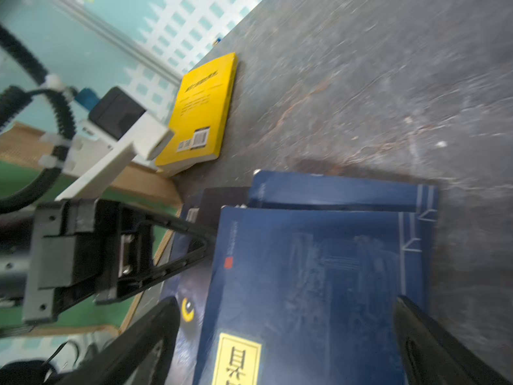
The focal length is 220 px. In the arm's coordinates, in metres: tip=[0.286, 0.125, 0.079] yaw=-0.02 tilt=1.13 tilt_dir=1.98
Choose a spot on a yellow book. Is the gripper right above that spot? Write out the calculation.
Yellow book: pixel (197, 122)
Where the gripper would land: (359, 315)
Offset right in the picture ≈ -0.236 m
Offset up in the picture ≈ 0.276 m
Picture right, in the arm's axes = (cos(yaw), sin(yaw)) = (cos(-0.02), sin(-0.02)) = (1.000, -0.020)
Picture up, in the arm's axes = (-sin(yaw), cos(yaw)) = (0.020, 1.000)
Move = offset right × picture right + offset up × picture up = -0.236 × (1.000, -0.020) + 0.276 × (0.020, 1.000) = (-0.230, 0.281) m
Target = tip + move = (0.286, 0.125) + (-0.230, 0.281) = (0.056, 0.406) m
Length of the move = √((-0.230)² + 0.281²) = 0.363 m
Lined up (within 0.02 m)? 0.363 ≥ 0.02, so no
